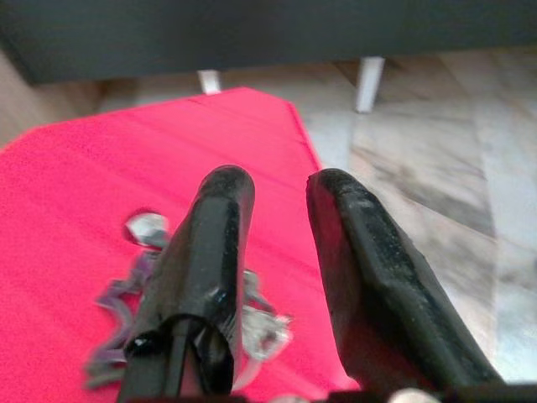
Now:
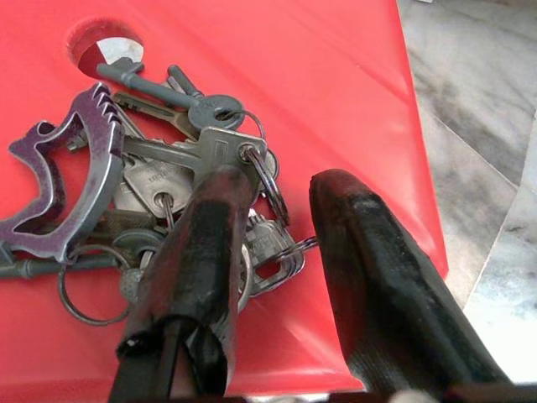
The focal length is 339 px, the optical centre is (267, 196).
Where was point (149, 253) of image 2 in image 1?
hidden
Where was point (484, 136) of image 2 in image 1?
[450, 203]
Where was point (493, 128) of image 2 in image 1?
[455, 195]
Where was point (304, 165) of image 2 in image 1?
[274, 259]
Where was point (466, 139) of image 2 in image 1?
[436, 209]
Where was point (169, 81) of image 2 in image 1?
hidden
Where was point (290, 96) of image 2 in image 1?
[258, 218]
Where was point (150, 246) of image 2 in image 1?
hidden
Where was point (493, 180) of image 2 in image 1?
[472, 239]
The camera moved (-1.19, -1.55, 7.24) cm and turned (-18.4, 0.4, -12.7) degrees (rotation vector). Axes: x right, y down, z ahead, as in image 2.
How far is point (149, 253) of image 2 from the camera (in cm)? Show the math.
Match in image 1: hidden, so can't triangulate
Estimated depth ≈ 10.2 cm
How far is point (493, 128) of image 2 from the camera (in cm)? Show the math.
Match in image 1: (455, 195)
Lens distortion: small
Corrected for the turn = (455, 195) rotated by (18.4, -0.4, 12.7) degrees = (466, 127)
Disparity in x = 466 − 493 = -27 px
Pixels from centre = 466 − 267 = 199 px
Depth = (focal length × move right − pixels from centre × move ahead) / disparity = (339 × (-1.19) − 199 × 7.24) / (-27) = (-403.41 − 1440.76) / (-27) = -1844.17 / (-27) = 68.3 cm
